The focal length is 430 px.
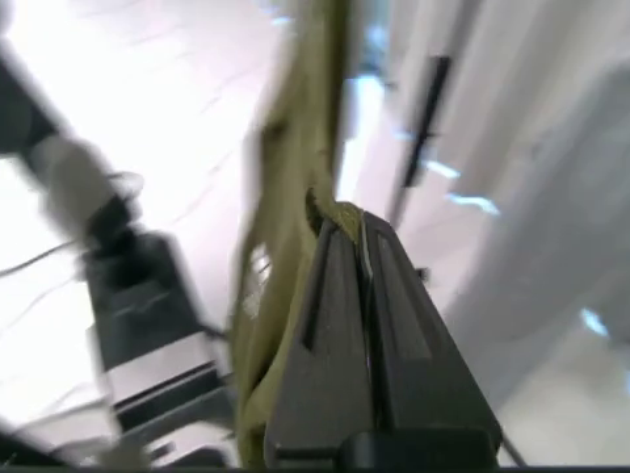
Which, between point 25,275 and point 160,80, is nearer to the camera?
point 25,275

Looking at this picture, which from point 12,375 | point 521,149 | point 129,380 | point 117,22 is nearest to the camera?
point 129,380

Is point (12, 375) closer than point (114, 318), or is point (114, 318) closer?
point (114, 318)

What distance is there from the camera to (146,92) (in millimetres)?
1929

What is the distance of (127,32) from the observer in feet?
7.56

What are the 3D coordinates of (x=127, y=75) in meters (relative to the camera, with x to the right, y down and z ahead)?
(-0.895, -0.767, 2.025)

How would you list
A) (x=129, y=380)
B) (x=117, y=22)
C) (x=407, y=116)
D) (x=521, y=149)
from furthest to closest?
(x=117, y=22)
(x=407, y=116)
(x=521, y=149)
(x=129, y=380)

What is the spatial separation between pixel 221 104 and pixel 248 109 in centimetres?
12.8

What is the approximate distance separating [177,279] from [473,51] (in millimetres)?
1241

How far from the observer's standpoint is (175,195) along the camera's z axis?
4.928ft

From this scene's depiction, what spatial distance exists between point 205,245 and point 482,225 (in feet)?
3.16

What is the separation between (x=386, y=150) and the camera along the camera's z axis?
1.77 m

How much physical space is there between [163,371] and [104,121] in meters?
1.54

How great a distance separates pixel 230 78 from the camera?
6.693 feet

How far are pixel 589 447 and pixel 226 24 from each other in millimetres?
2489

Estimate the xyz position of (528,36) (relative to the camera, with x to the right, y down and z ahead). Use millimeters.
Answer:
(612, -576, 1212)

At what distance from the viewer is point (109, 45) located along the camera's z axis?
2.21m

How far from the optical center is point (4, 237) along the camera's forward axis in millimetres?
1316

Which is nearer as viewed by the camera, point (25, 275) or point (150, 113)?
point (25, 275)

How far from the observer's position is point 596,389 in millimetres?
1135

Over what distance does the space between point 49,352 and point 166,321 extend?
679mm

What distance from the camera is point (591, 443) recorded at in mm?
1040

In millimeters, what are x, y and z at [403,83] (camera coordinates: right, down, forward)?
(368, -641, 1779)
